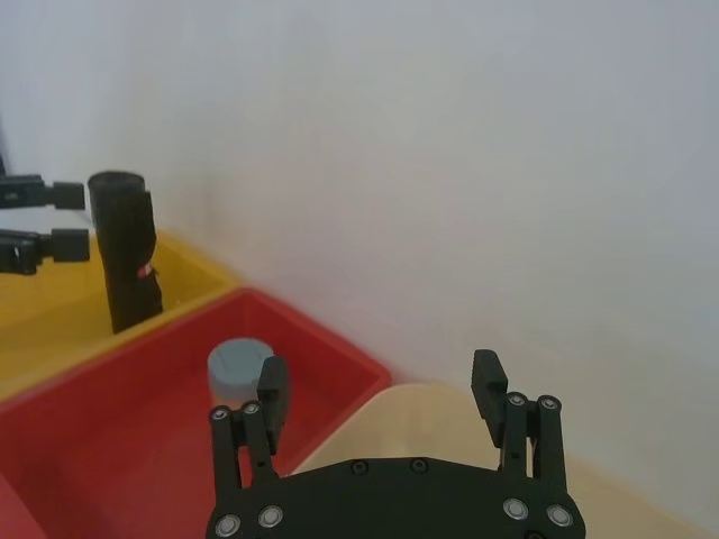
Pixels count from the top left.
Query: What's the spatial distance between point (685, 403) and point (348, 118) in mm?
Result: 287 millimetres
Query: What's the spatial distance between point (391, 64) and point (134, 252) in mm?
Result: 274 millimetres
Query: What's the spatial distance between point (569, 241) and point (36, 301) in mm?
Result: 493 millimetres
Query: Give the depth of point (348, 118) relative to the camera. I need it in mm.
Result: 330 millimetres
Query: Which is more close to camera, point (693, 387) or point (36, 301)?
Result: point (693, 387)
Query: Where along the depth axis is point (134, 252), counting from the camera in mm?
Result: 396 millimetres
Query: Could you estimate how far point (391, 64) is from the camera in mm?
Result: 297 millimetres
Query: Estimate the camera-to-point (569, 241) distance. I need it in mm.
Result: 269 millimetres
